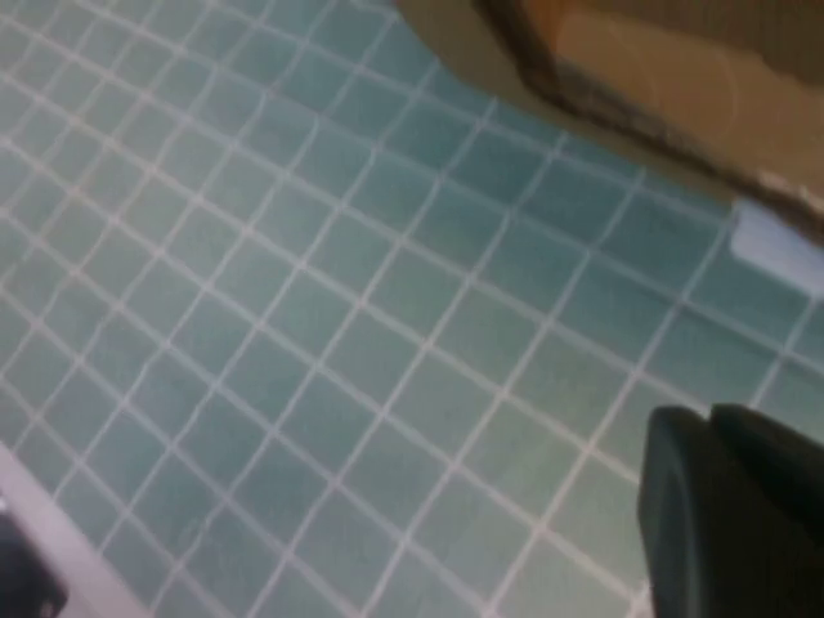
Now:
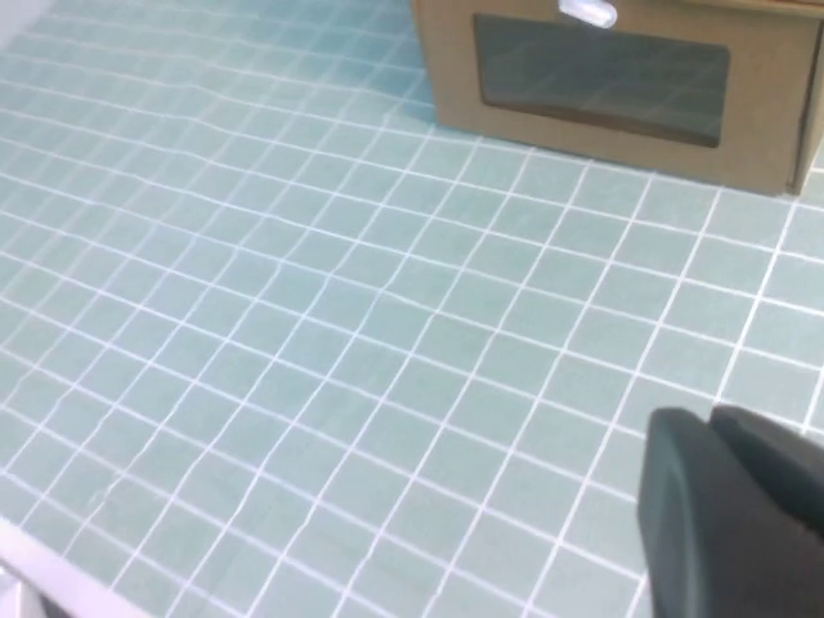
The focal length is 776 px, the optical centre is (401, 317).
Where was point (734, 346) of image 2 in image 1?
out of view
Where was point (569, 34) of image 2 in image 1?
out of view
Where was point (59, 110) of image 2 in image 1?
out of view
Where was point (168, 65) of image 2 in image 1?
out of view
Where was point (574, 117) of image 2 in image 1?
out of view
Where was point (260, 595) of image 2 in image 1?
out of view
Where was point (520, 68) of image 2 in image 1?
out of view
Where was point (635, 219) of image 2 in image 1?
out of view
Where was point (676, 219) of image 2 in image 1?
out of view
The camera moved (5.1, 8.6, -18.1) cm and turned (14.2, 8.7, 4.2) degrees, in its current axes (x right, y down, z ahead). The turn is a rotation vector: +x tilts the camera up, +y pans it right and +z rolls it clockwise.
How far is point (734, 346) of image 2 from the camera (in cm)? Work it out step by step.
Match in image 1: out of view, so can't triangulate
Depth by eye ≈ 48.1 cm
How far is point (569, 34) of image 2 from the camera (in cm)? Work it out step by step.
Match in image 1: out of view, so can't triangulate
Depth by eye ≈ 51.7 cm
